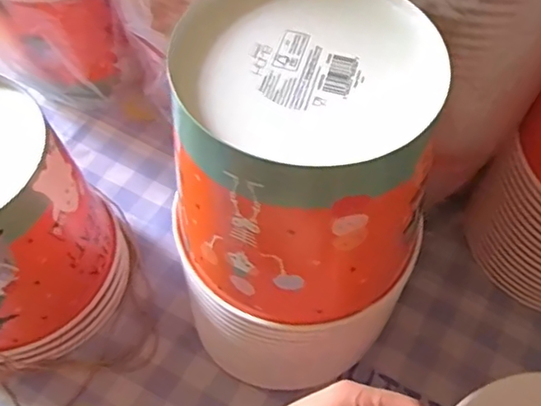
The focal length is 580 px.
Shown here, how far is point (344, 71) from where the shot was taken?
0.930 feet

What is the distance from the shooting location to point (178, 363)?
0.458m

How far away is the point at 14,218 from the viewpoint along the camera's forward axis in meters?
0.347

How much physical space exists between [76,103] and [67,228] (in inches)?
9.15

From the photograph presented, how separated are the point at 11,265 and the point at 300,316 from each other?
0.181m

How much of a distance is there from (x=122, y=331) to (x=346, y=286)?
0.233 metres

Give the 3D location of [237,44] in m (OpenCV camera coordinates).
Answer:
(-0.015, -0.077, 0.290)

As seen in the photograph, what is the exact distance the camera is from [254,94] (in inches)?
10.73

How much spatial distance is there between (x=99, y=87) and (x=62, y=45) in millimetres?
59

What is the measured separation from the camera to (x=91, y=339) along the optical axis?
1.545 feet

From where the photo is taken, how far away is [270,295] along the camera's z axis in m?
0.317

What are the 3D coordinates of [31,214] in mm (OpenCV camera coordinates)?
(-141, 8, 357)

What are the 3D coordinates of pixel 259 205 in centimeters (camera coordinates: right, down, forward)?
(-0.4, 0.2, 26.4)

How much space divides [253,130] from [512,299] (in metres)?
0.338

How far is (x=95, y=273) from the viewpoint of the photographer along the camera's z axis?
0.442 m

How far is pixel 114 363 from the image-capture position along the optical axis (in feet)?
1.490

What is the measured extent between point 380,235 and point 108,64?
397mm

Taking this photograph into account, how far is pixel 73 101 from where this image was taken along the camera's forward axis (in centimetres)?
58.8
